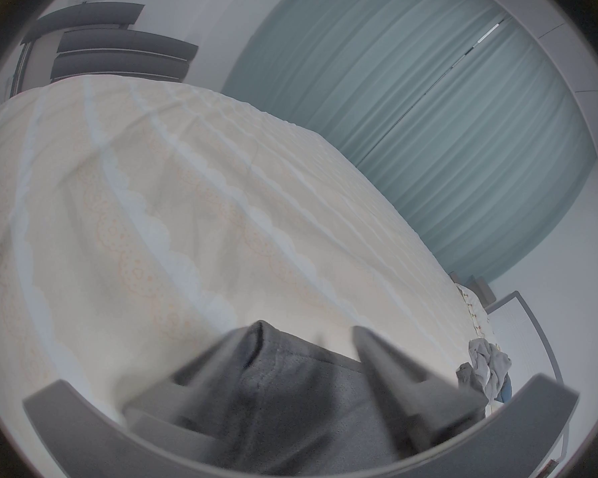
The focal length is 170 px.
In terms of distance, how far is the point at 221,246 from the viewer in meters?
0.111

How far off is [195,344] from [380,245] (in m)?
0.325

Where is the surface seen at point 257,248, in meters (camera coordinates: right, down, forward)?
(-0.032, 0.007, 0.131)

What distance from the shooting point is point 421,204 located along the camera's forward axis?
3.657 feet

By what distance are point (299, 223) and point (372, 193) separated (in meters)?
0.638

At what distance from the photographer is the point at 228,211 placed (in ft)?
0.440

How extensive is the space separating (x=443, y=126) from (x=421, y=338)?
1.396 meters

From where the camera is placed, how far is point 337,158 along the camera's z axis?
29.86 inches

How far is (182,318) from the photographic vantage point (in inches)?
2.82

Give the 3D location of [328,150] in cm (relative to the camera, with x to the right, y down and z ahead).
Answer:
(14.0, -41.9, 76.7)

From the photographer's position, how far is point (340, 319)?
0.136 m

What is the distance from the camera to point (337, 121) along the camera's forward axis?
45.65 inches

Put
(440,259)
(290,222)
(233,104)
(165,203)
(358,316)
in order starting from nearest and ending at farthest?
(165,203) → (358,316) → (290,222) → (233,104) → (440,259)

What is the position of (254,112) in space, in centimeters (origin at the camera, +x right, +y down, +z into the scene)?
(-13.1, -37.0, 43.6)

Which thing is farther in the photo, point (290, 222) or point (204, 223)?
point (290, 222)

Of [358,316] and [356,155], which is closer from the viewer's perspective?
[358,316]

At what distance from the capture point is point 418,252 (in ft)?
1.855

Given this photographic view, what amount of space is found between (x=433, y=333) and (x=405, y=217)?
1.170 m

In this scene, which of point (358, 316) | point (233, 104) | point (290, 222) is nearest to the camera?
point (358, 316)

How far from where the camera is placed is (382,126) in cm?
103.7

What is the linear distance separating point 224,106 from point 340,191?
0.330m

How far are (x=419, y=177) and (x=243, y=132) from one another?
4.146ft

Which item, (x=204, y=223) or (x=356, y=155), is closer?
(x=204, y=223)
